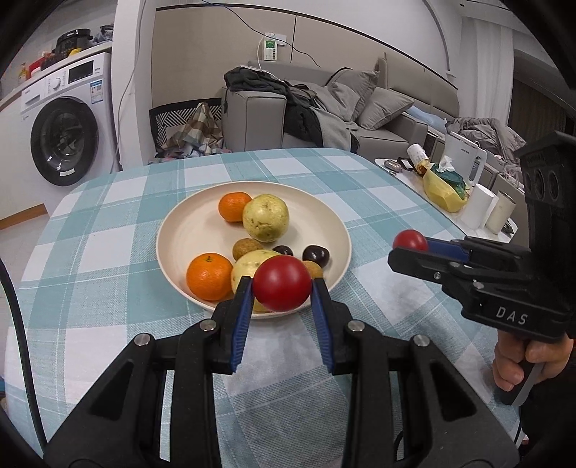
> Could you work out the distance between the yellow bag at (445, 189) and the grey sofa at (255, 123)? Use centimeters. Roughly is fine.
~77 cm.
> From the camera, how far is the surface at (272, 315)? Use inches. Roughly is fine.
~6 in.
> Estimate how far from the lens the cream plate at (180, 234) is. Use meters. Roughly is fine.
~0.23 m.
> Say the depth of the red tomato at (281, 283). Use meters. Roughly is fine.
~0.11 m.
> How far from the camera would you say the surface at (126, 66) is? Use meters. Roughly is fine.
~0.63 m.
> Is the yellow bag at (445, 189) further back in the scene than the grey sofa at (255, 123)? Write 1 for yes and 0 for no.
0
